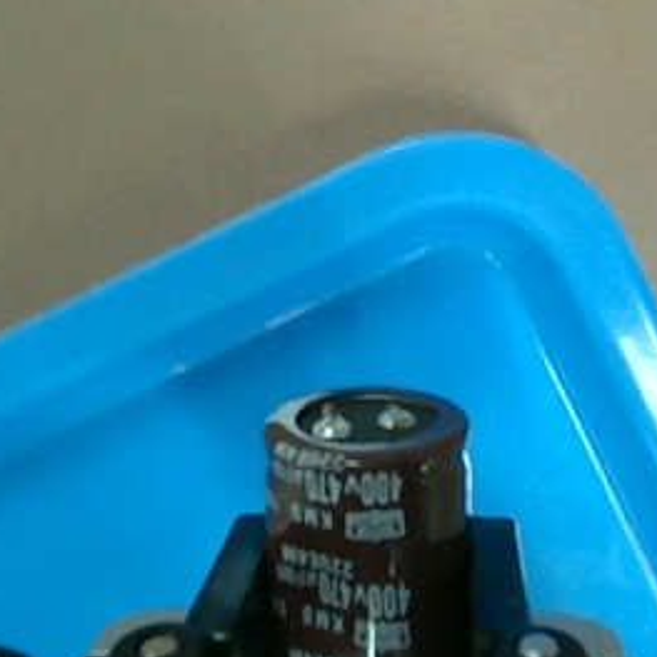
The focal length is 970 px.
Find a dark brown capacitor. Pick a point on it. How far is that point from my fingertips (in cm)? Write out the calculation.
Where the fingertips would meet: at (371, 606), depth ≈ 16.4 cm
Dark brown capacitor: at (363, 505), depth ≈ 12.9 cm
Forward = object depth − fingertip depth = 12.9 − 16.4 = -3.5 cm
Right of the fingertips ≈ 0.1 cm
Down from the fingertips ≈ -2.7 cm
Straight-line distance = √(forward² + right² + down²) = √((-3.5)² + 0.1² + (-2.7)²) = 4.4 cm
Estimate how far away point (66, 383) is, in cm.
19.1
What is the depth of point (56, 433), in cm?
22.1
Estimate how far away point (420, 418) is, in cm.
14.1
